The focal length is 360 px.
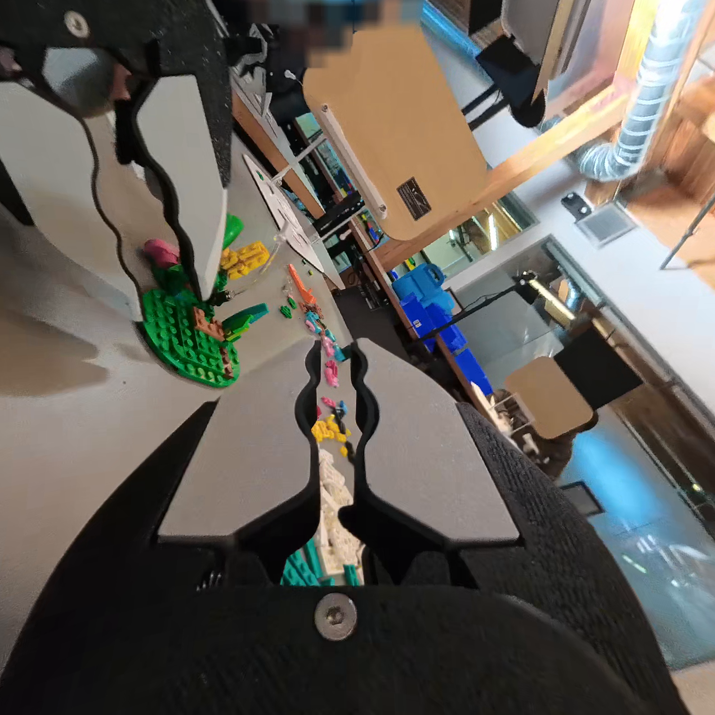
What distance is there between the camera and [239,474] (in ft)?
0.24

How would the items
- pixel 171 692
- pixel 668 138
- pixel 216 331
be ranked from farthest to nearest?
pixel 668 138 → pixel 216 331 → pixel 171 692

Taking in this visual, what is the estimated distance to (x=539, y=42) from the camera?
81.0cm

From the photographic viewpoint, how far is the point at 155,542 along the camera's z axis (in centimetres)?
6.0

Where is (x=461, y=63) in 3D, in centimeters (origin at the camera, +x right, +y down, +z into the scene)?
(127.9, -370.3, 475.3)

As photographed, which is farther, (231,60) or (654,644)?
(231,60)

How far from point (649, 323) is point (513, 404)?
2668 millimetres

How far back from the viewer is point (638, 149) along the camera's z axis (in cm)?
272.2

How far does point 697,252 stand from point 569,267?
97.3 centimetres

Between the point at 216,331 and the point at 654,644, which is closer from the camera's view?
the point at 654,644

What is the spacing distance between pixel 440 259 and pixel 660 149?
2157mm

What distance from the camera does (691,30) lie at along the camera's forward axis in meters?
2.00

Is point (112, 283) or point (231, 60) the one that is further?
point (231, 60)

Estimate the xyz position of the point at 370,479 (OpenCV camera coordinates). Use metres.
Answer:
(0.002, 0.025, 0.074)

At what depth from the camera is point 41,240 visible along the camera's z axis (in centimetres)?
16.4

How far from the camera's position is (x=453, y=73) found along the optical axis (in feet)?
15.84

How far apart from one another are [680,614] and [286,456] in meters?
4.43

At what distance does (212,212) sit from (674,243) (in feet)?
15.26

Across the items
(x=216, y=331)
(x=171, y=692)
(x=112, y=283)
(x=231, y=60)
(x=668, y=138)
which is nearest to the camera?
(x=171, y=692)

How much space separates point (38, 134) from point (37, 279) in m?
0.06

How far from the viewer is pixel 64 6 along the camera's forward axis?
0.345 ft

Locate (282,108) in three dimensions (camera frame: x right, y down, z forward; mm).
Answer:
(-446, -1434, 2111)

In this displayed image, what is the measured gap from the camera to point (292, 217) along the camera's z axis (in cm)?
73.9
